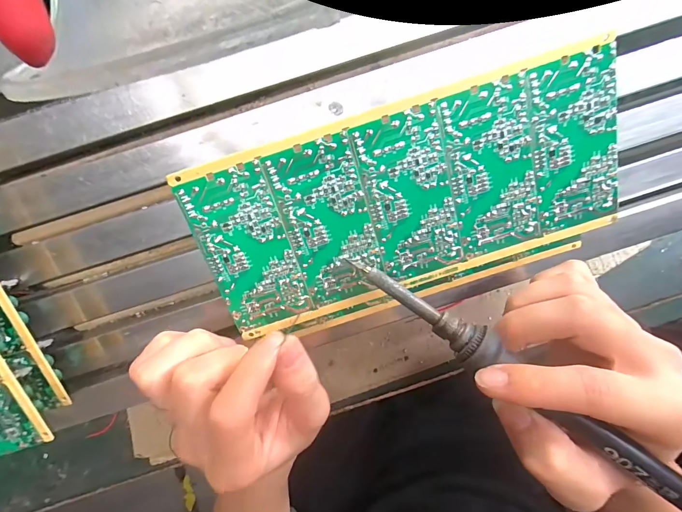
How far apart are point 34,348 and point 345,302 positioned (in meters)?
0.19

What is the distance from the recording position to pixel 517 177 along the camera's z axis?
178mm

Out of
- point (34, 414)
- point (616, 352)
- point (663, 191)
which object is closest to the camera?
point (616, 352)

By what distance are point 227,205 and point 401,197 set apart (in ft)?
0.28

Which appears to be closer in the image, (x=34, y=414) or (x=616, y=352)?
(x=616, y=352)

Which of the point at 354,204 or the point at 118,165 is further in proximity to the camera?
the point at 118,165

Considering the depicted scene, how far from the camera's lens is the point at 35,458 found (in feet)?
0.92

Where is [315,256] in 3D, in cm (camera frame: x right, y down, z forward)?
(-1.4, 0.0, 18.2)

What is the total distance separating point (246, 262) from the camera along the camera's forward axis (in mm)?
179

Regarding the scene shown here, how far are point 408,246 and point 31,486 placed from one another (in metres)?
0.36

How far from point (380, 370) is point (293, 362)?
131 millimetres

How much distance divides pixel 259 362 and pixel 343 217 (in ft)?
0.27

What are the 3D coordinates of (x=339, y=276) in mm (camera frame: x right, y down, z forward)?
(-1, 11, 188)

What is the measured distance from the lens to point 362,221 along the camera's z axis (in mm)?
178

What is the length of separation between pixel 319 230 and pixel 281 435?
0.11 meters

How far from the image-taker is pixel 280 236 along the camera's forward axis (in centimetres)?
17.6

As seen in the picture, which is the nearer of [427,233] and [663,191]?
[427,233]

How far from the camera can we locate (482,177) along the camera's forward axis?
17.6 cm

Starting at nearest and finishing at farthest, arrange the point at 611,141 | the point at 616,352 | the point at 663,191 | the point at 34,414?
the point at 616,352 → the point at 611,141 → the point at 34,414 → the point at 663,191

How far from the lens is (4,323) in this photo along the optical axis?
0.664ft

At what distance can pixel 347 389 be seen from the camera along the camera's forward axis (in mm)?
280

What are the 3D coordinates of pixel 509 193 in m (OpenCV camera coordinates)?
(0.089, -0.033, 0.180)

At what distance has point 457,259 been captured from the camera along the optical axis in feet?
0.62
